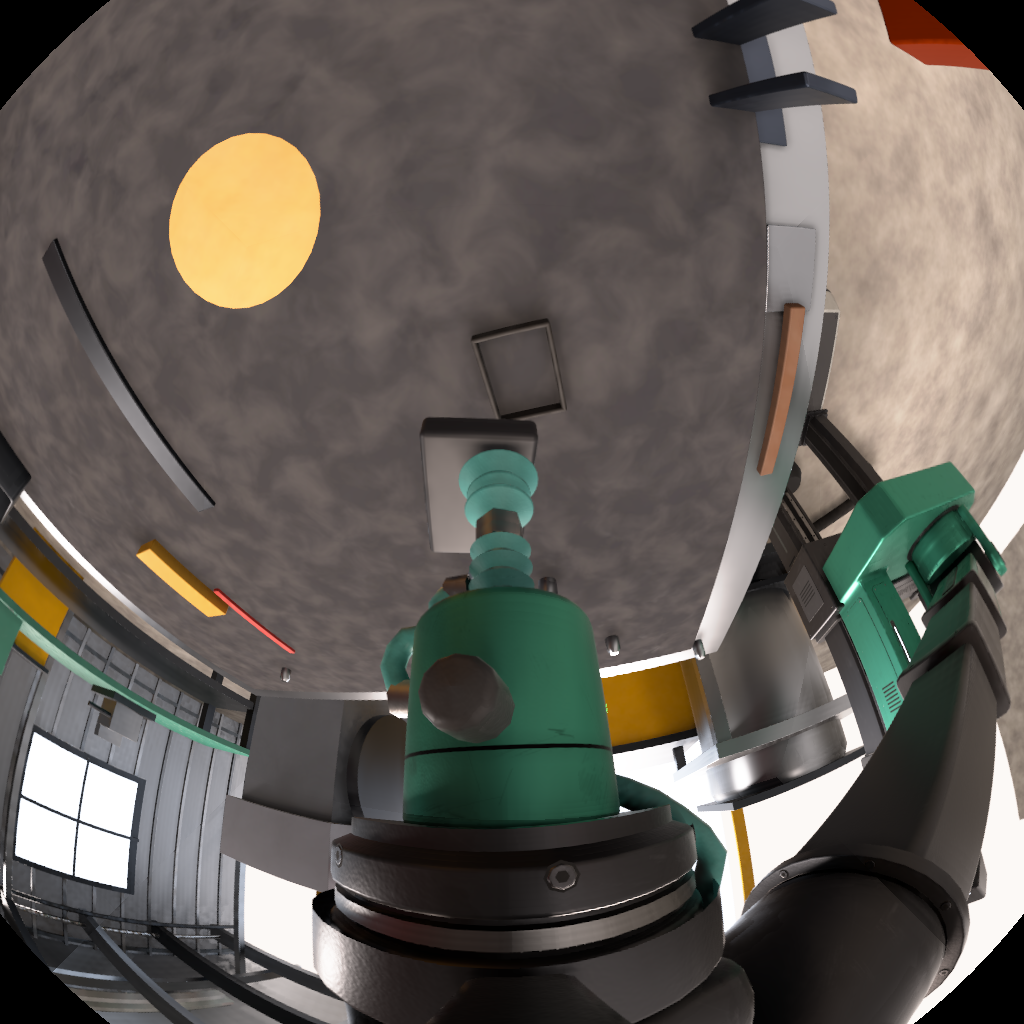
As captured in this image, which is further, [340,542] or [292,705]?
[292,705]

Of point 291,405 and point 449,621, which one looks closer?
point 449,621

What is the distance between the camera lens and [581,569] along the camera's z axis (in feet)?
1.605

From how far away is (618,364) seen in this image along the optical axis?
29.6 cm

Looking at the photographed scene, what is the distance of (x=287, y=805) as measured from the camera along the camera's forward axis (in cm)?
123.4

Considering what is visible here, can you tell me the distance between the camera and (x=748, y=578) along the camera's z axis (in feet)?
1.821

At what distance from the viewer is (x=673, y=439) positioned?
1.149 ft

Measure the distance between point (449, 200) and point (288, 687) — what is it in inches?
41.57

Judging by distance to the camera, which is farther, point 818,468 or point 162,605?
point 818,468

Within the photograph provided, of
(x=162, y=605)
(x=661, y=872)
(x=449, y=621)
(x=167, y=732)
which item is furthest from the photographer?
(x=167, y=732)

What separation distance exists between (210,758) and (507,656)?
7.589 m

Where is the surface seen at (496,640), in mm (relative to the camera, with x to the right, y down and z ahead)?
(-3, 22, 64)

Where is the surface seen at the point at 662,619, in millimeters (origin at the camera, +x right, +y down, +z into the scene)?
(252, 180, 606)

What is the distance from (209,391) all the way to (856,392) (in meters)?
2.058

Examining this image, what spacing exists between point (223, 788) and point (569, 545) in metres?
7.662

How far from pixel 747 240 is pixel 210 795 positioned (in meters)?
7.858

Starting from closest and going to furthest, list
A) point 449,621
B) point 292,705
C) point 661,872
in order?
point 661,872 < point 449,621 < point 292,705

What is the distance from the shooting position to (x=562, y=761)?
1.99 inches

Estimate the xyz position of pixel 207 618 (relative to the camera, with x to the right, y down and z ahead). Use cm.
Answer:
(-59.0, 20.6, 58.1)

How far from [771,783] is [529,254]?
5.020ft

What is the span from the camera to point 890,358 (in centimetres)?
105.3

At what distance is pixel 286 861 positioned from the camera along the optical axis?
98.3 centimetres

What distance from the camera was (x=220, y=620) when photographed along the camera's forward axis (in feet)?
1.912
